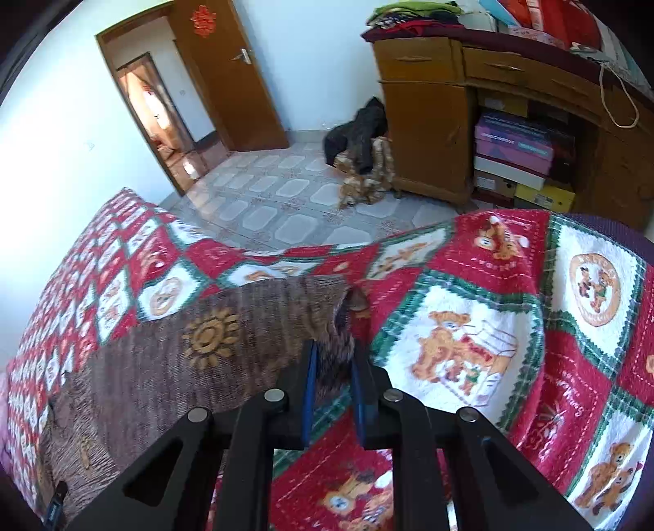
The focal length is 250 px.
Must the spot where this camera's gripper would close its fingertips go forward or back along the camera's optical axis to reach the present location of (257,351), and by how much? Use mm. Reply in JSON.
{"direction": "forward", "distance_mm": 35}

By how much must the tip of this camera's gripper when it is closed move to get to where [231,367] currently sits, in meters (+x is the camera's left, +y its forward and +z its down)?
(0.070, 0.030, 0.024)

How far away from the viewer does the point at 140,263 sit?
0.997 feet

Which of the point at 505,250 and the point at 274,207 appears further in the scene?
the point at 274,207

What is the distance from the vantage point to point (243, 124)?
191.8cm

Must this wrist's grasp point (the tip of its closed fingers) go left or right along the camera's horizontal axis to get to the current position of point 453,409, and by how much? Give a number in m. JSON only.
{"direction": "right", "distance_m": 0.060}

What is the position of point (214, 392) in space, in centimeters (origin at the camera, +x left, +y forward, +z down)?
(8.1, 15.1, 7.8)

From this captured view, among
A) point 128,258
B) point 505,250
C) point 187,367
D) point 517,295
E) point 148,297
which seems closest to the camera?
point 517,295

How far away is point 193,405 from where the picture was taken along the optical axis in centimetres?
15.0

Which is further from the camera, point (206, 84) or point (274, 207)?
point (206, 84)

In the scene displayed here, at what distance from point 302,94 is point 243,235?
1175mm

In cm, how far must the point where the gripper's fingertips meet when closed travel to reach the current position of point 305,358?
3.6

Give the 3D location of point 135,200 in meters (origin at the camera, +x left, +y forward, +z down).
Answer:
(0.604, 0.581, -0.252)

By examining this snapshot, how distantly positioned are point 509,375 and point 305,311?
0.462 feet

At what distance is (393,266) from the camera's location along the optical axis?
0.231 metres

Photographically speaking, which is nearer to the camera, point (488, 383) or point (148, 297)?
point (488, 383)

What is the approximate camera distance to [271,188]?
5.027 feet

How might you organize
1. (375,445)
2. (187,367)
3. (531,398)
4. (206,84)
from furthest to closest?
(206,84) → (187,367) → (531,398) → (375,445)

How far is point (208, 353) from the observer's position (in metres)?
0.169

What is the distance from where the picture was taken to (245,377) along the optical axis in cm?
15.4

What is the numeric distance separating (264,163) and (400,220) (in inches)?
53.48

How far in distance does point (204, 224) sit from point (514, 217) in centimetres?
170.1

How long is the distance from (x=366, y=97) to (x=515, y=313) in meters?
1.655

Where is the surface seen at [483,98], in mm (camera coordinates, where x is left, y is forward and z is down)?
(-619, 667, -740)

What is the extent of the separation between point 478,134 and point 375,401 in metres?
0.962

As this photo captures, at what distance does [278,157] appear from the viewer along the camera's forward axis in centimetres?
186.5

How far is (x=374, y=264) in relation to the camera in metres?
0.259
